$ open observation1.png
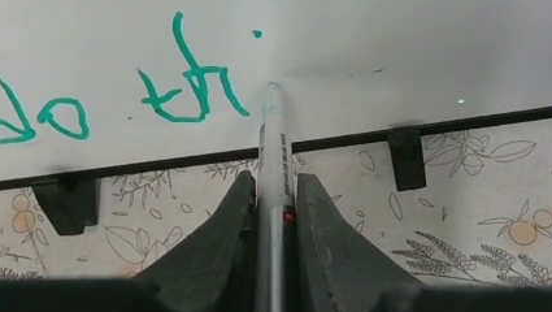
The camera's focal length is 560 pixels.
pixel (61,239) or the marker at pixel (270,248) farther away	Pixel (61,239).
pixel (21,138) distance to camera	251 mm.
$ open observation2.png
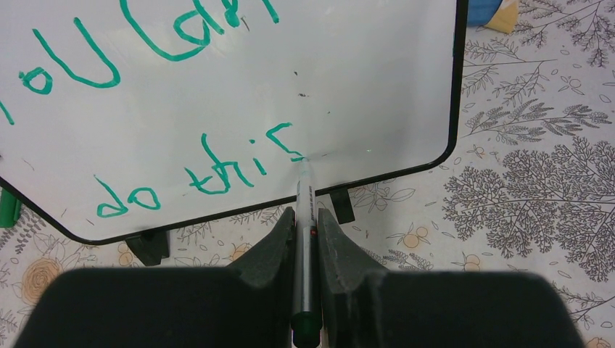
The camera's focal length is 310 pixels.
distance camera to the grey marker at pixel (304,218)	137 mm.
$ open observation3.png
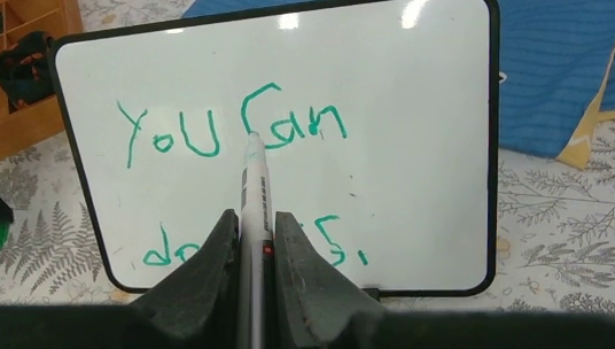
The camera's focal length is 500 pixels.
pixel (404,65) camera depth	307 mm.
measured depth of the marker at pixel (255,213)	144 mm.
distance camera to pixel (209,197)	359 mm.
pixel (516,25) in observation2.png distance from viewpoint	273 mm.
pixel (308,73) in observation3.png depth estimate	316 mm.
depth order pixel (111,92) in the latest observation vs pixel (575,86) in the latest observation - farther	Pixel (575,86) in the latest observation.
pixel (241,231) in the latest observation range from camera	138 mm.
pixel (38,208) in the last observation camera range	505 mm.
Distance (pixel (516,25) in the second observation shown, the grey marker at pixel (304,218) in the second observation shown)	274 mm.
